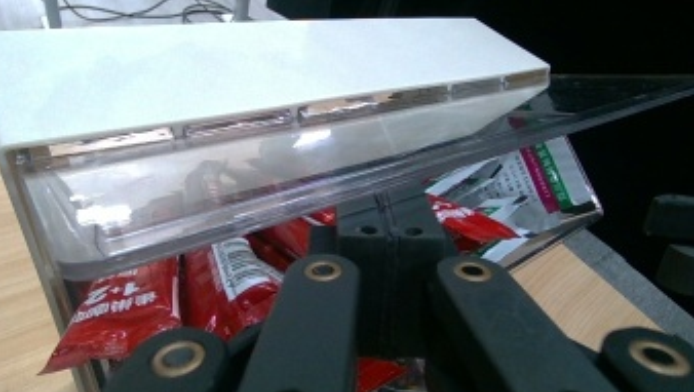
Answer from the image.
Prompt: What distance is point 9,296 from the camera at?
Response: 33.3 cm

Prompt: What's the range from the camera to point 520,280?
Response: 49.5 cm

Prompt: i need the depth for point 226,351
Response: 6.1 cm

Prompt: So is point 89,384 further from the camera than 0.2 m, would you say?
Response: no

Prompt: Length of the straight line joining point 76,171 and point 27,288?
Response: 29.9 cm

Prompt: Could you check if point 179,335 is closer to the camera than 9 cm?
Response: yes

